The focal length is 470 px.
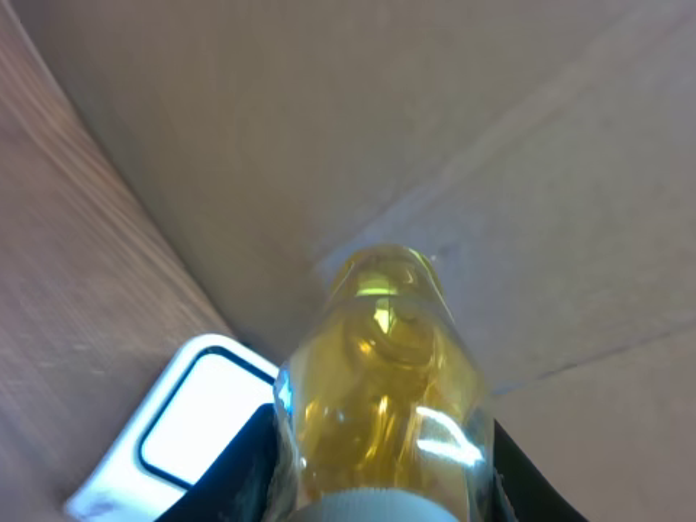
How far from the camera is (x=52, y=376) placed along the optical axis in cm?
33.6

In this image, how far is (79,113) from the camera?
450 mm

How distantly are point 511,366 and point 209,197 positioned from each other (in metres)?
0.277

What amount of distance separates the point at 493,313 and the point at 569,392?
0.064 metres

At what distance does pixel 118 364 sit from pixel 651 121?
37.5 centimetres

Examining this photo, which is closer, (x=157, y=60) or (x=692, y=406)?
(x=692, y=406)

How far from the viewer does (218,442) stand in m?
0.303

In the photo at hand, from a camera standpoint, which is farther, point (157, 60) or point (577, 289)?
point (157, 60)

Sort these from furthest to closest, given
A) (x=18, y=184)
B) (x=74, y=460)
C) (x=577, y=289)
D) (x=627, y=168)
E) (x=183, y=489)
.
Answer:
(x=18, y=184) > (x=74, y=460) > (x=183, y=489) > (x=577, y=289) > (x=627, y=168)

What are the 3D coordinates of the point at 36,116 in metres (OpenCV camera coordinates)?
(-0.266, -0.124, 0.423)

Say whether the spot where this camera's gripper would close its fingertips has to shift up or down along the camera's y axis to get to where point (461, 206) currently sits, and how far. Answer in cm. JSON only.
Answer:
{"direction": "up", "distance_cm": 6.6}

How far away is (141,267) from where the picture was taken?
1.350 ft

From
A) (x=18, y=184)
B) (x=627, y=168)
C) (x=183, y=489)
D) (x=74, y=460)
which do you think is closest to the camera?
(x=627, y=168)

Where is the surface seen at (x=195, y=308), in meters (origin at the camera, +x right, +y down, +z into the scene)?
(-0.132, 0.041, 0.421)

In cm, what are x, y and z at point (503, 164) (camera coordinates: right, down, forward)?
(8.5, -5.3, 25.0)

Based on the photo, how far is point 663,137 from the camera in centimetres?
20.1

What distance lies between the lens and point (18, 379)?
324mm

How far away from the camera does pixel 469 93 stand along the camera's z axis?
247mm

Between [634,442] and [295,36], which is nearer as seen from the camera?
[634,442]

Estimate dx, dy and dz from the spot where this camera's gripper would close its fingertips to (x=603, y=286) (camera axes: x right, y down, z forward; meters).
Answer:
(0.129, -0.021, 0.145)

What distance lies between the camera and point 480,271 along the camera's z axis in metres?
0.280

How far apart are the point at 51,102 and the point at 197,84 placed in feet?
0.535

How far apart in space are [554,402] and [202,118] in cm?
33.0

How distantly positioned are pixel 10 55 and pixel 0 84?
0.124 feet

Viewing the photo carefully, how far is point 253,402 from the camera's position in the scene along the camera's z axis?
31.9 cm

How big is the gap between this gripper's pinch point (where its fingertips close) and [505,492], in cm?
3.7

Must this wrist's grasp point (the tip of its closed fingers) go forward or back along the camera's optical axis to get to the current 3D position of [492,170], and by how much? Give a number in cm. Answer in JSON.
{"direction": "forward", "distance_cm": 16.0}
